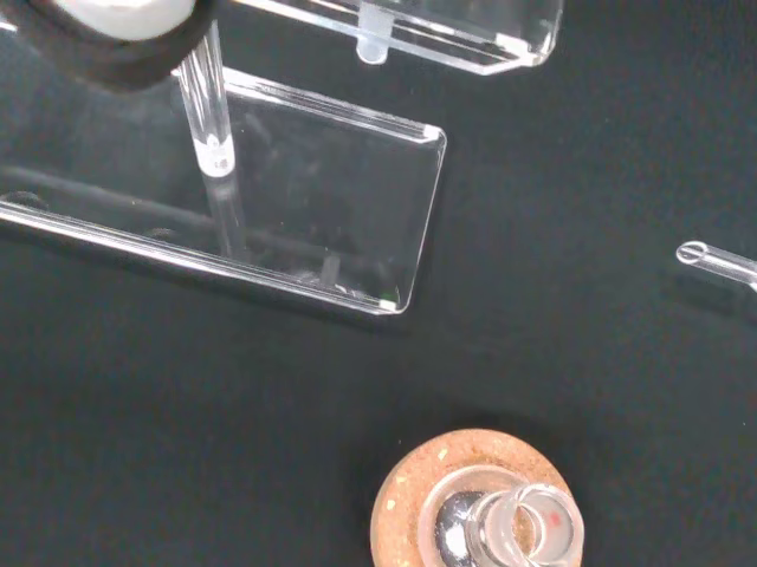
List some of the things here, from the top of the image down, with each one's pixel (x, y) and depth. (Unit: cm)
clear plastic tray: [478, 37]; 15.7 cm
clear plastic tray: [331, 201]; 33.0 cm
clear glass tube: [717, 261]; 34.7 cm
clear glass tube: [526, 525]; 23.1 cm

